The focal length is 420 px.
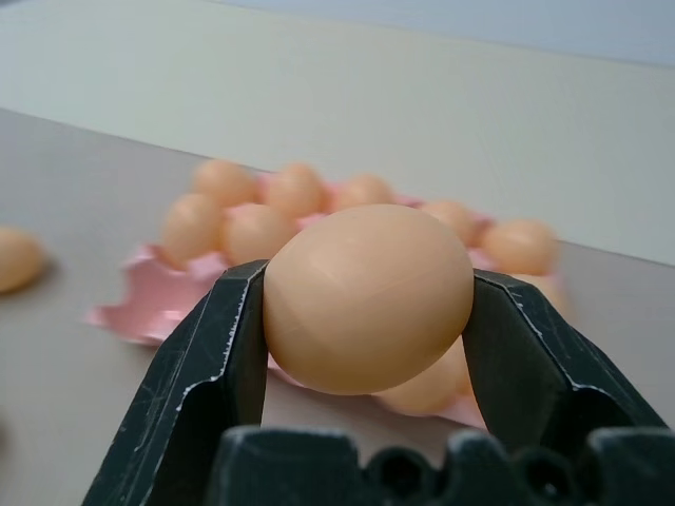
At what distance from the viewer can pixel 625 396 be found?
0.198 ft

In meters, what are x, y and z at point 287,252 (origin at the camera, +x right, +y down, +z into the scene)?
(-0.009, 0.000, 0.090)

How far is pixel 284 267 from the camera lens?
8.7 centimetres

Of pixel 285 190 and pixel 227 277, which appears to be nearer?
pixel 227 277

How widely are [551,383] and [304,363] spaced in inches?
1.70

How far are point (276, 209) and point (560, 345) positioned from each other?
0.675 feet

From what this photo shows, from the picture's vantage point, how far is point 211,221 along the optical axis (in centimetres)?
24.4

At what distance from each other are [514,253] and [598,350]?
0.583ft

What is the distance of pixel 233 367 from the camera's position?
6.2 cm

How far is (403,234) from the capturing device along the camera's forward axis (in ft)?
0.284

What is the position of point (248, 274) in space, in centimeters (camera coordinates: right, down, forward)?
(-1.7, 0.5, 8.7)

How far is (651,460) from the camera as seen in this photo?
0.054 m

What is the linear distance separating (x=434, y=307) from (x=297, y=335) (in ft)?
0.088

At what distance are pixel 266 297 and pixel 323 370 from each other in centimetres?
1.9

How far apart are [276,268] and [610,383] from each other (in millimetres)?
62

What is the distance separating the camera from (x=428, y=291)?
0.265 feet

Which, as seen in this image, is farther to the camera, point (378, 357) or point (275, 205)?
point (275, 205)

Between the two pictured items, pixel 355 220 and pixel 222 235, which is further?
pixel 222 235

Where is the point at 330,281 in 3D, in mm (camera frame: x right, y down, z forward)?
(0, 6, 80)

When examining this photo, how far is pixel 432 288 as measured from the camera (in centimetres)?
8.1

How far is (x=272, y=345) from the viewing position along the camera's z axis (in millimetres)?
85
